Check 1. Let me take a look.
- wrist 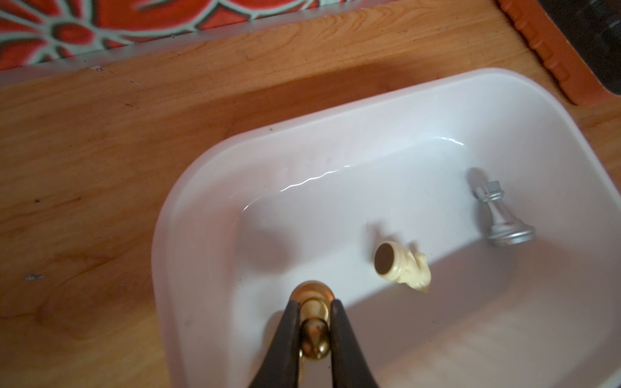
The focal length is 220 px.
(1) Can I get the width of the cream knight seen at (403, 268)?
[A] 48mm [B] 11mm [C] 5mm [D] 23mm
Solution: D
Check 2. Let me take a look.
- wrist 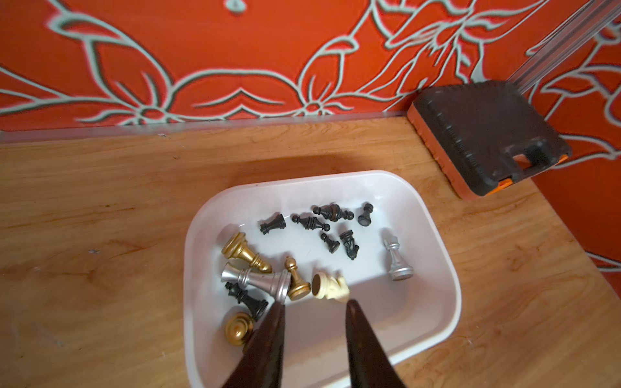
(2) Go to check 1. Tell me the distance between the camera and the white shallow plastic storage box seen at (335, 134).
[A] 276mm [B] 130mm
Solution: B
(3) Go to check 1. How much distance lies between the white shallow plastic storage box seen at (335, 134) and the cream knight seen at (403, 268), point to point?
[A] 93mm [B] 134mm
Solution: A
